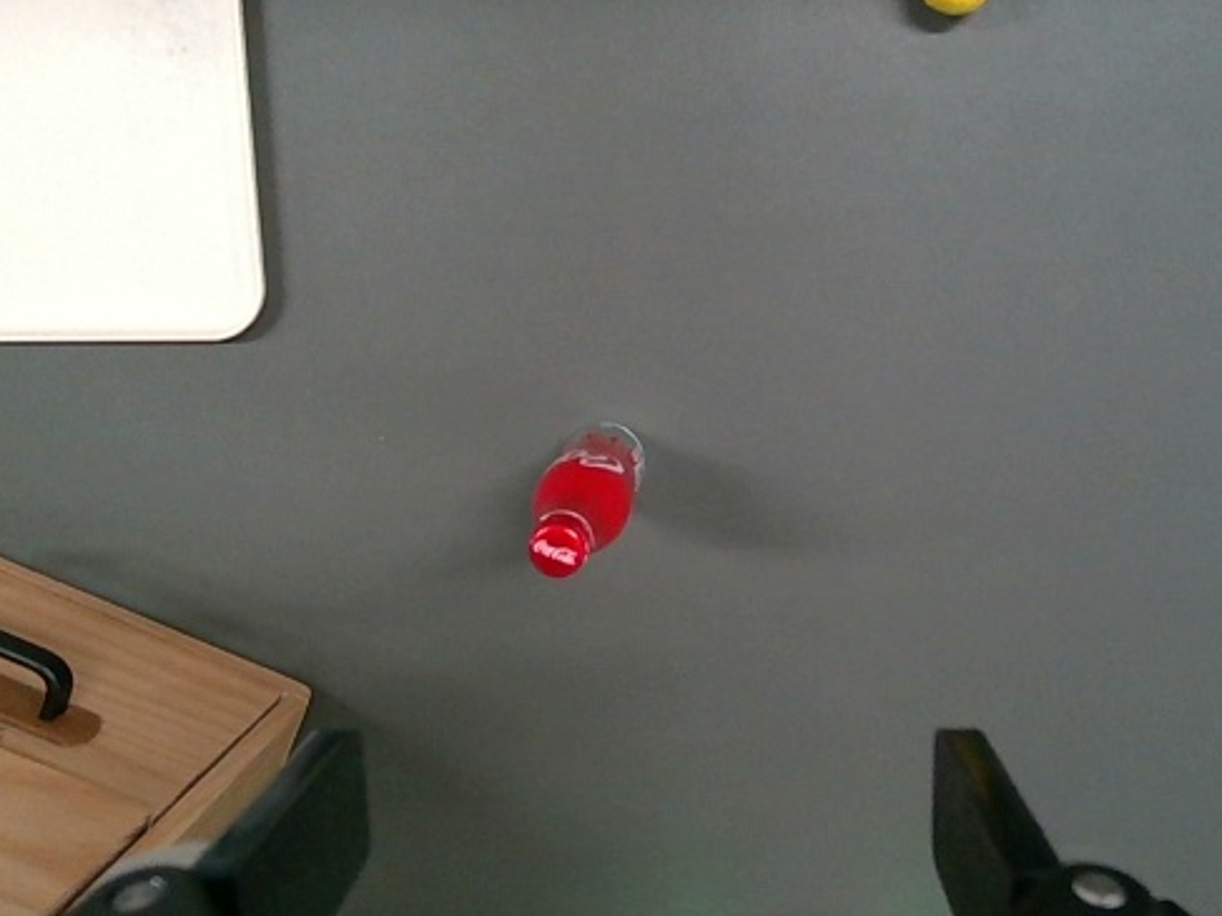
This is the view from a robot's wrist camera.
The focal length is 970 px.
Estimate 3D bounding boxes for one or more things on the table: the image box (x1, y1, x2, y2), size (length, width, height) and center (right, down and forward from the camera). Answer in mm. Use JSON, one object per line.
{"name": "red coca-cola bottle", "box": [529, 422, 645, 577], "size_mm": [48, 38, 207], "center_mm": [-9, 10, 536]}

